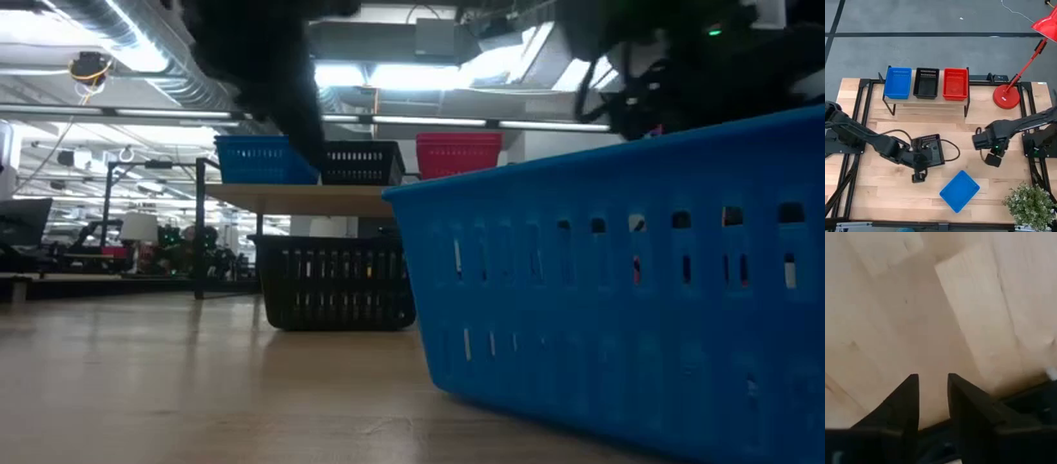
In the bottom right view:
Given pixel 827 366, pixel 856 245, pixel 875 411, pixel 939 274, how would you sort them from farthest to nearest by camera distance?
pixel 827 366
pixel 939 274
pixel 856 245
pixel 875 411

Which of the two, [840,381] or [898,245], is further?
[840,381]

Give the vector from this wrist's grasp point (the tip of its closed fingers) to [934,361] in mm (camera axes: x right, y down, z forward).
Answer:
(-5, -5, 108)

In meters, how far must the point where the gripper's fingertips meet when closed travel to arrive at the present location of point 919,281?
0.094

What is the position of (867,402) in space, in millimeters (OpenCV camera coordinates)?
(-85, 64, 235)

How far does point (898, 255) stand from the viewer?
15.4cm

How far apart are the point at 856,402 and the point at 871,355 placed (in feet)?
0.229

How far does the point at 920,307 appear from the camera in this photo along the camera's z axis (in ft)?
0.593

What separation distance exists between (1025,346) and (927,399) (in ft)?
0.404

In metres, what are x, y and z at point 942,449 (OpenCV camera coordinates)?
(0.001, 0.146, 0.300)

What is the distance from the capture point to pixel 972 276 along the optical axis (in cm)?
17.5

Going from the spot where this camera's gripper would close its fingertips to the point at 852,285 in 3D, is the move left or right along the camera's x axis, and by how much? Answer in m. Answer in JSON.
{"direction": "left", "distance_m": 0.068}

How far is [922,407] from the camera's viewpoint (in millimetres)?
257

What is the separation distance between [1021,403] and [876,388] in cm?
17.3

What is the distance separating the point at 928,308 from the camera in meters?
0.183

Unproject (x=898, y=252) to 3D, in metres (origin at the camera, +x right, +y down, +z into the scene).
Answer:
(-0.032, -0.071, 0.152)

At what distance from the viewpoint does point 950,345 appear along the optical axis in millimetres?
211

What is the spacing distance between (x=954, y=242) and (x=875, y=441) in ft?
0.514

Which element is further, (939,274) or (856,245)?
(939,274)

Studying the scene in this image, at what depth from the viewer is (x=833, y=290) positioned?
15.8cm

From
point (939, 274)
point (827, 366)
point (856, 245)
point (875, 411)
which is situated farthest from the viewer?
point (827, 366)

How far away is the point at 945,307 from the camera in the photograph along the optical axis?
18.6cm

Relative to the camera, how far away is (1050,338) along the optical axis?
230 millimetres

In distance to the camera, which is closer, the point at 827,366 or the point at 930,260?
the point at 930,260

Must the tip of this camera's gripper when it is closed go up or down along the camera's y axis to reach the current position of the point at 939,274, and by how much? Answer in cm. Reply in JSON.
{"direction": "up", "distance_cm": 7.7}

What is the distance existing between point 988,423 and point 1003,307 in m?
0.151

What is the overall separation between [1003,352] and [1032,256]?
0.096 meters
